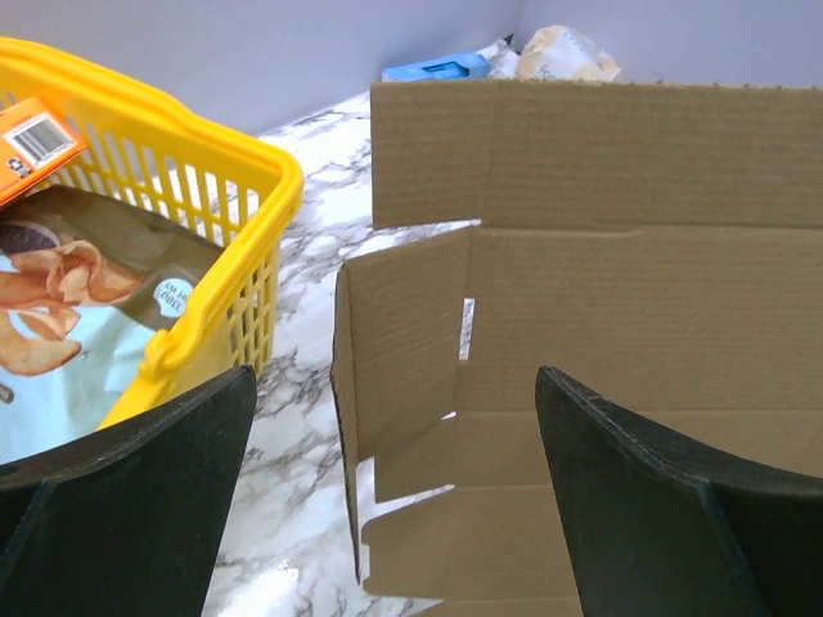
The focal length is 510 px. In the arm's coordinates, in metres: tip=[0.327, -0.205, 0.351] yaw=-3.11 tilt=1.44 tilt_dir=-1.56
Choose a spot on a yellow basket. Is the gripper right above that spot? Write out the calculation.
Yellow basket: at (156, 157)
Spot straight below the gripper: (374, 461)
Offset right in the image ≈ -0.157 m
Offset up in the image ≈ 0.212 m
Image right, in the arm's axes = (cos(yaw), sin(yaw)) = (cos(-3.11), sin(-3.11)) = (-1.000, -0.032)
Image up, in the arm's axes = (-sin(yaw), cos(yaw)) = (0.032, -1.000)
Move = offset right × image right + offset up × image up = -0.157 × (-1.000, -0.032) + 0.212 × (0.032, -1.000) = (0.164, -0.207) m
Target = tip + move = (0.327, -0.205) + (0.164, -0.207) = (0.491, -0.412) m
Distance to move = √(0.164² + (-0.207)²) = 0.264 m
Lined up (within 0.02 m)? 0.264 ≥ 0.02, so no
